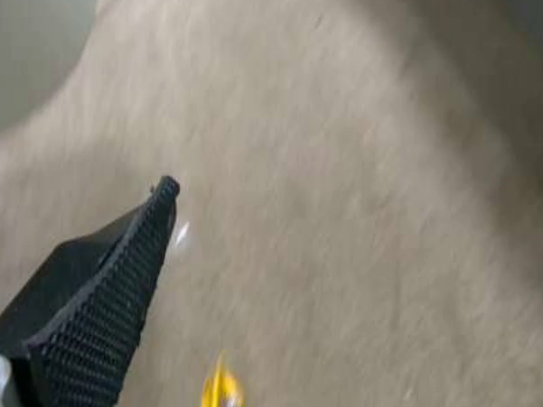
Q: Tell me how far it is between the point at 375,239 and the point at 178,372.
A. 37.7 centimetres
B. 19.2 centimetres
C. 73.9 centimetres
A: B
Q: What distance separates the point at 164,107 from the camera?
A. 57.2 centimetres
B. 114.1 centimetres
A: A
Q: Need depth of the point at 239,180 from the camera.
A. 73.5 centimetres
B. 47.3 centimetres
C. 114.3 centimetres
A: B
Q: Next, the distance between the point at 351,259 and the point at 408,274.
A. 8.2 centimetres
B. 12.7 centimetres
C. 19.7 centimetres
D. 5.3 centimetres
A: D
Q: Checking: how far is the point at 375,239 from my camera right now?
A. 40.4 centimetres
B. 65.8 centimetres
A: A
Q: So how far away from us is the point at 351,259 in this picture?
A. 39.7 centimetres
B. 10.1 centimetres
C. 20.0 centimetres
D. 78.5 centimetres
A: A
